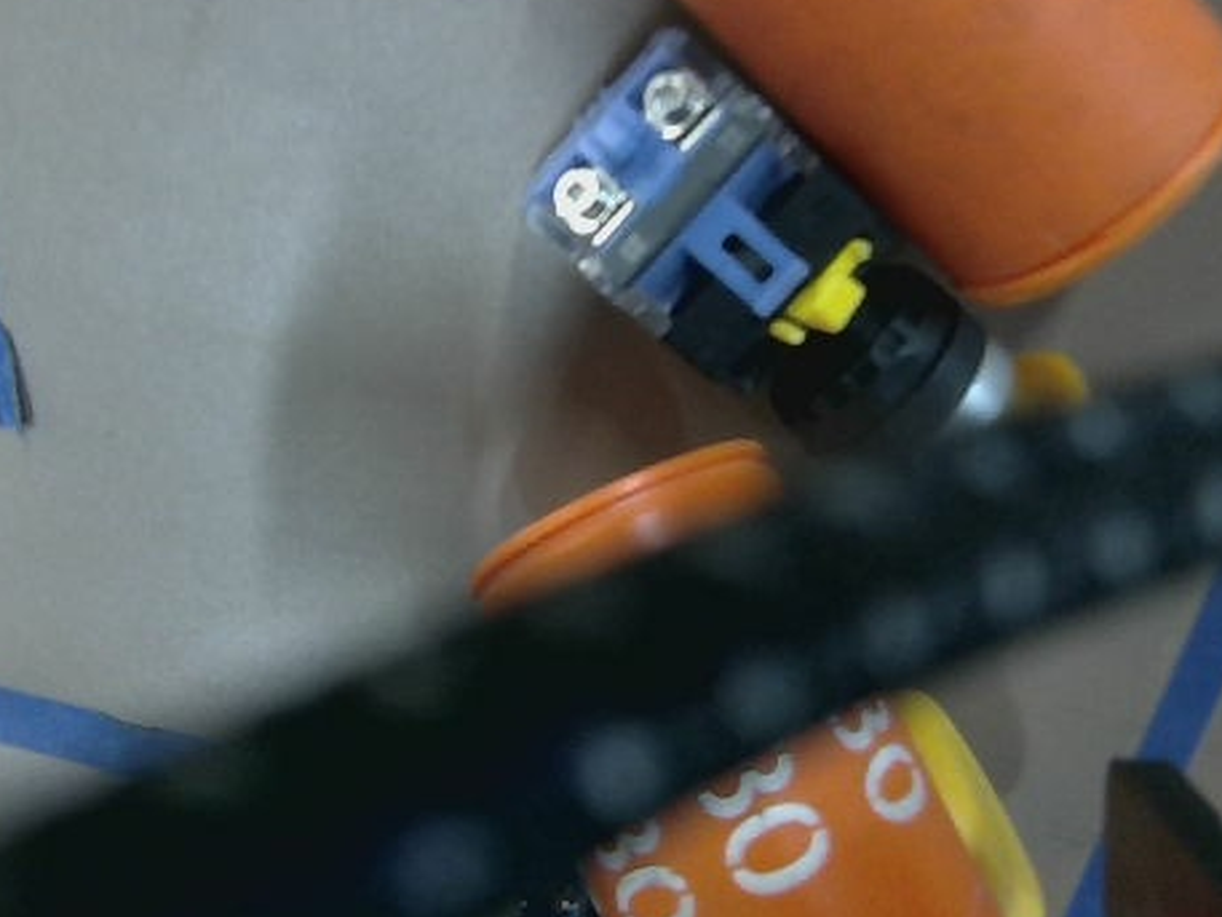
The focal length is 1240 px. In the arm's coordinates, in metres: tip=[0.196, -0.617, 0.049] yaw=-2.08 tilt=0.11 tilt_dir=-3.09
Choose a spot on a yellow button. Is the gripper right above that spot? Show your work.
Yellow button: at (830, 295)
Spot straight below the gripper: (715, 794)
Error right in the picture ≈ 0.014 m
Error up in the picture ≈ 0.065 m
Picture right, in the arm's axes = (cos(yaw), sin(yaw)) = (cos(-2.08), sin(-2.08)) = (-0.487, -0.873)
Picture up, in the arm's axes = (-sin(yaw), cos(yaw)) = (0.873, -0.487)
Move = error right · picture right + error up · picture up = 0.014 · (-0.487, -0.873) + 0.065 · (0.873, -0.487) = (0.050, -0.044) m
New position = tip + move = (0.196, -0.617) + (0.050, -0.044) = (0.246, -0.661) m
Length of the move = √(0.050² + (-0.044)²) = 0.067 m
Lined up (within 0.02 m)? 0.067 ≥ 0.02, so no
